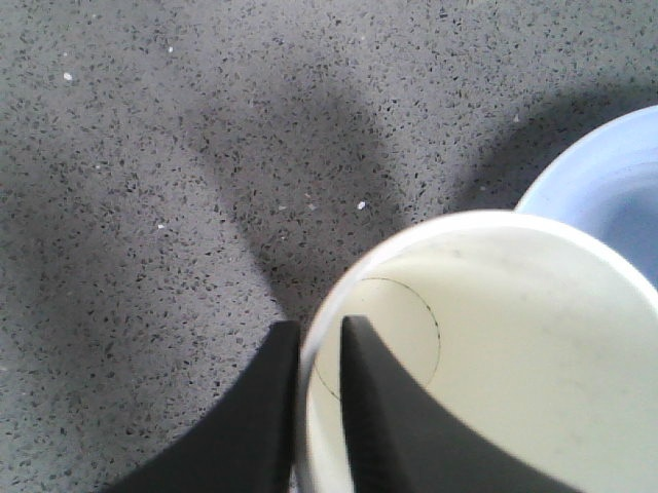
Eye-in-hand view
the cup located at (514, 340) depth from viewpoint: 6.5in
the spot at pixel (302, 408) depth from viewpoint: 4.1in
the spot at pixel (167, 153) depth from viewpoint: 9.2in
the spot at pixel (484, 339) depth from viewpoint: 7.2in
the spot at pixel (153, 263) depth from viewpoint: 9.0in
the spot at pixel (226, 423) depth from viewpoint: 3.0in
